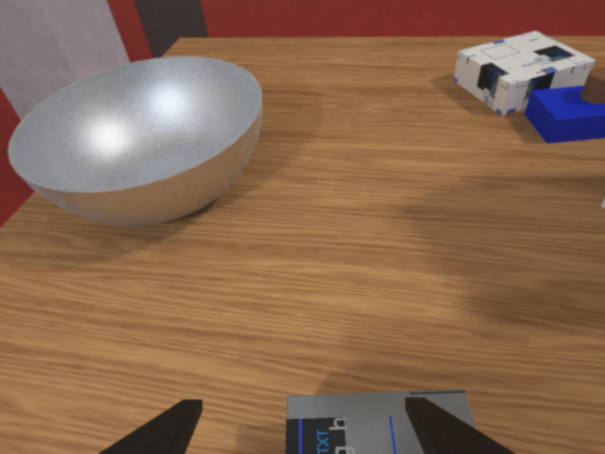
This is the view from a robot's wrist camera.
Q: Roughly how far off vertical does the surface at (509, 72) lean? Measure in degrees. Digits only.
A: 90
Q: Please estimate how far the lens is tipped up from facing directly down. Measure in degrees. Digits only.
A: 45
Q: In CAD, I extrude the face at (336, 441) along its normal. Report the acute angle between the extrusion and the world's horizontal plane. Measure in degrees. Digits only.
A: 90
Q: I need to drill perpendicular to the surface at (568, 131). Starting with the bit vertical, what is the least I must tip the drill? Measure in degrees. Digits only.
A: 90
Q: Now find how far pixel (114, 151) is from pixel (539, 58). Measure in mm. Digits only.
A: 410
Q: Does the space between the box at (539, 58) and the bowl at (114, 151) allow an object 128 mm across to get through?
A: yes
